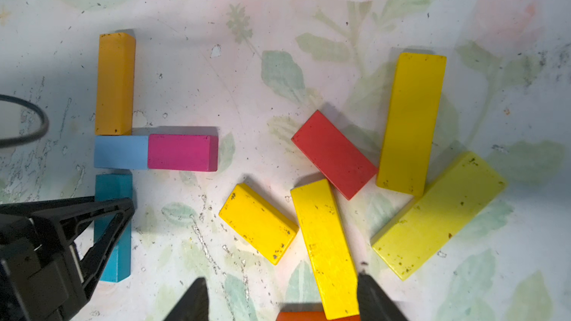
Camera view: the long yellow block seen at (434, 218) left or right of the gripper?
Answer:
right
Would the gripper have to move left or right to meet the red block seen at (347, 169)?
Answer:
right
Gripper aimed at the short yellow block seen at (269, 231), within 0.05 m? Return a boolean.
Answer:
False
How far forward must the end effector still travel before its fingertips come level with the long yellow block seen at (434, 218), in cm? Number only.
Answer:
6.8
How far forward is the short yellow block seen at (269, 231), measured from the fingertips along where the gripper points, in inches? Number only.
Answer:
3.3
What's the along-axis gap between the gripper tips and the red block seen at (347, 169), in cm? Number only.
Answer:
9.4
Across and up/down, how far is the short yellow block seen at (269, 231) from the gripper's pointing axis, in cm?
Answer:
left by 0.5 and down by 6.1
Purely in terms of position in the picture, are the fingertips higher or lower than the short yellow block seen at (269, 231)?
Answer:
Lower
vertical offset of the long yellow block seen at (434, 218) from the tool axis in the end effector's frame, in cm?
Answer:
down by 3.2
